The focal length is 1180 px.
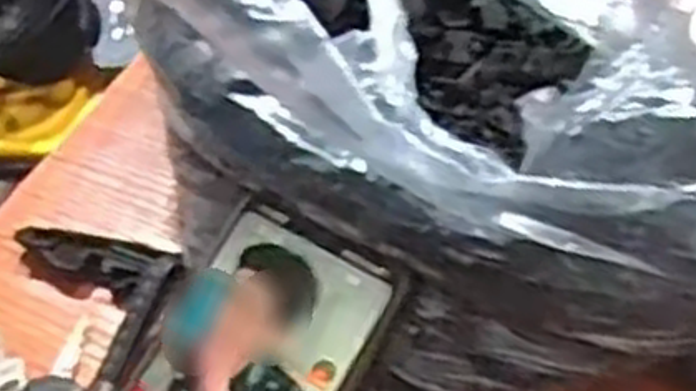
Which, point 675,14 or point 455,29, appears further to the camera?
point 455,29

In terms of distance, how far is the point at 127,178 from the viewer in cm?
59.0

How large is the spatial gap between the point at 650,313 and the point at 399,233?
0.10 metres

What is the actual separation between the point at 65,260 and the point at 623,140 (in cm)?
25.9

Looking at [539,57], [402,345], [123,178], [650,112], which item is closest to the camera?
[650,112]

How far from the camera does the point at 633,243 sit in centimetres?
40.1

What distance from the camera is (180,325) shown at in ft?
1.52

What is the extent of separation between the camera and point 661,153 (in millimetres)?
405

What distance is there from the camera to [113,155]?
23.14 inches

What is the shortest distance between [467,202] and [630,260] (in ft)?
0.19

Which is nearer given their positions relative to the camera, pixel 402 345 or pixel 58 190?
pixel 402 345

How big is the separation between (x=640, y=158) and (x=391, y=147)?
0.09m

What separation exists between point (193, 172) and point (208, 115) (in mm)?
32

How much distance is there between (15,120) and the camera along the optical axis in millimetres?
1053

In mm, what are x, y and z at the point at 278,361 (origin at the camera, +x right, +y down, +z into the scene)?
(-26, 62, 444)

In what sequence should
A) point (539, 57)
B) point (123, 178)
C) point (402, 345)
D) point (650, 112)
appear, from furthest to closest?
point (123, 178)
point (539, 57)
point (402, 345)
point (650, 112)

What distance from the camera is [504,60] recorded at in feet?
1.73

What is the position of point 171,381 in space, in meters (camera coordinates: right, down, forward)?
(-0.067, 0.071, 0.453)

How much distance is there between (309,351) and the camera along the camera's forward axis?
0.44 m

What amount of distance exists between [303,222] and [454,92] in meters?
0.10

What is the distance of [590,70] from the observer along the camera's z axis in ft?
1.44

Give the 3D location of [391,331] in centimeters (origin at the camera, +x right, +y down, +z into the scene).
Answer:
(1.6, 5.2, 45.1)

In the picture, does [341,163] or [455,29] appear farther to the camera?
[455,29]
